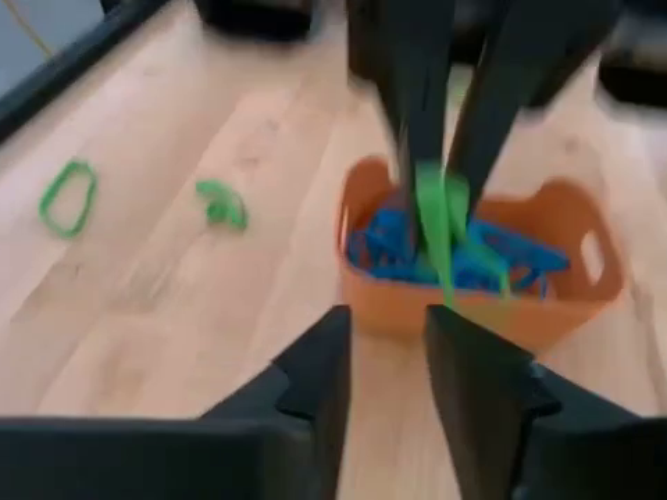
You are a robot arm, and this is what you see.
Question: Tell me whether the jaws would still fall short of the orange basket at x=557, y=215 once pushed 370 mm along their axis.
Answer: no

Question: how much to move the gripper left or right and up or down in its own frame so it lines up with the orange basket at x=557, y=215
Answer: 4.9 in right / 0.8 in down

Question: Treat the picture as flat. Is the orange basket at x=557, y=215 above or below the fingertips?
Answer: above

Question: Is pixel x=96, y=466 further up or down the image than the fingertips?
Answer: down

